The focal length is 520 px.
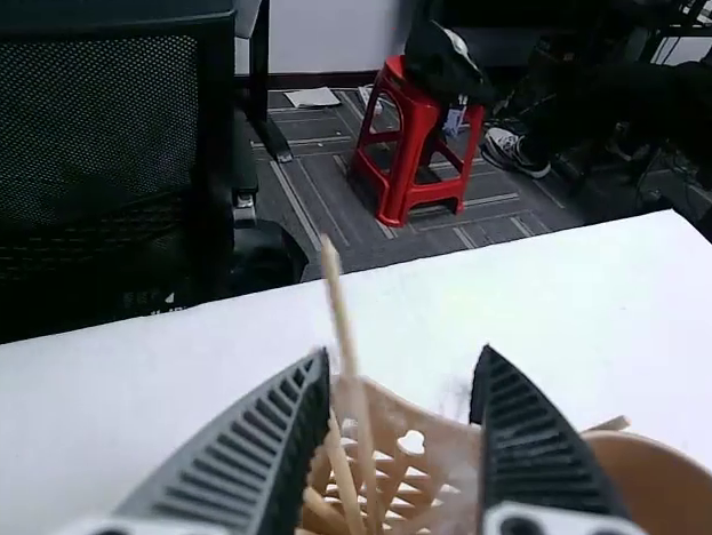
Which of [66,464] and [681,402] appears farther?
[681,402]

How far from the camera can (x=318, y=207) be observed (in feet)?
4.716

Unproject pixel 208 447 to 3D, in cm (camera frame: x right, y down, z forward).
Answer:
(-2.7, 3.3, 9.7)

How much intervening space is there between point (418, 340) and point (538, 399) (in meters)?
0.250

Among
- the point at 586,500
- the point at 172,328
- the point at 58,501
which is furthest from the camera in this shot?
the point at 172,328

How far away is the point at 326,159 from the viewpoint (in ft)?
5.159

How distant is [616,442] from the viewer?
0.456 ft

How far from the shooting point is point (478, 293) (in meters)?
0.396

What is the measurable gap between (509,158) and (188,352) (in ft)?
5.001

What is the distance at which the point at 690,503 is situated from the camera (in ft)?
0.459

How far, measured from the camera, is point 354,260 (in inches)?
52.86

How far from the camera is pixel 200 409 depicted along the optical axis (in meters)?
0.306

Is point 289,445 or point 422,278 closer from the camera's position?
point 289,445

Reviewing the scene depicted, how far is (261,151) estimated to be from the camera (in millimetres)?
1540

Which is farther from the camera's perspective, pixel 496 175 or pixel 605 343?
pixel 496 175

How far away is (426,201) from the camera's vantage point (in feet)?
5.018

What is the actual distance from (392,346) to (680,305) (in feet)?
0.823

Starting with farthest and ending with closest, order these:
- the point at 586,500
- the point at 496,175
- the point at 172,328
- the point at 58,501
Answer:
the point at 496,175 → the point at 172,328 → the point at 58,501 → the point at 586,500

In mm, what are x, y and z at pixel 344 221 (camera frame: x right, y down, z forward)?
(-31, -128, 1424)

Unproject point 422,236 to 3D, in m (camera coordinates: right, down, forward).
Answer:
(0.183, -0.087, 1.435)

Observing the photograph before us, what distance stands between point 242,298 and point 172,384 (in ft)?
0.247

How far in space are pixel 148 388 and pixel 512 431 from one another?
0.260 metres

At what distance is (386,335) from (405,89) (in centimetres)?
99.1
